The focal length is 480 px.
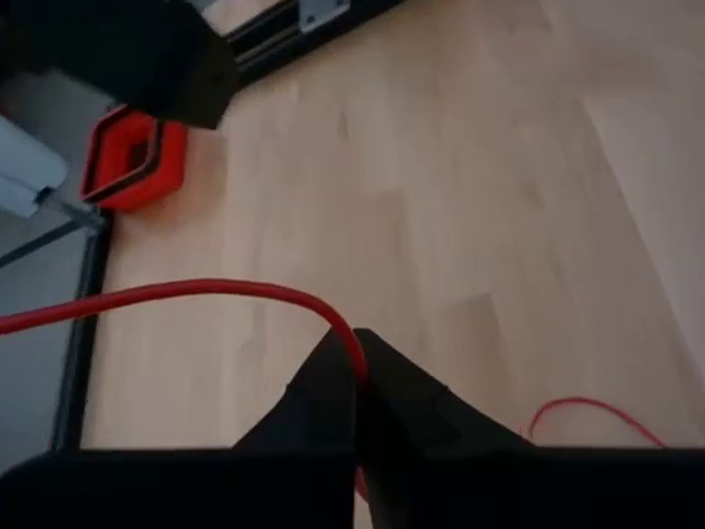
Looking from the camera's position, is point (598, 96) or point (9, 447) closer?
point (598, 96)

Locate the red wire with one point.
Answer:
(193, 291)

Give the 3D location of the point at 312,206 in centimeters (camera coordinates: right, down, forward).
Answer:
(-3.5, -4.9, 39.9)

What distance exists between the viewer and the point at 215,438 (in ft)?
1.17

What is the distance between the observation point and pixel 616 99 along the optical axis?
31.5 centimetres

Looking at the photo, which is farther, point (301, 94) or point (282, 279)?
point (301, 94)

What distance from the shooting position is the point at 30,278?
80.73 inches

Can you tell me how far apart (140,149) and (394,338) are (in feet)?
1.29

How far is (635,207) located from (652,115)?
62 mm

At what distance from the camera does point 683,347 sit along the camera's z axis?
0.825ft

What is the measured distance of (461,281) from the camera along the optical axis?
1.036 ft

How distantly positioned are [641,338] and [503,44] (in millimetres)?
236

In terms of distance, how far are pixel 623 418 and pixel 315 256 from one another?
22.7 cm

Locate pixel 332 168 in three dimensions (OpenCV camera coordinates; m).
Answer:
(-0.018, -0.081, 0.404)

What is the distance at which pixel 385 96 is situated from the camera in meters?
0.41

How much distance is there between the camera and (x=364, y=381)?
0.270 feet

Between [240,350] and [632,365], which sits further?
[240,350]

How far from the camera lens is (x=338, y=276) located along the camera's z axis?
361mm
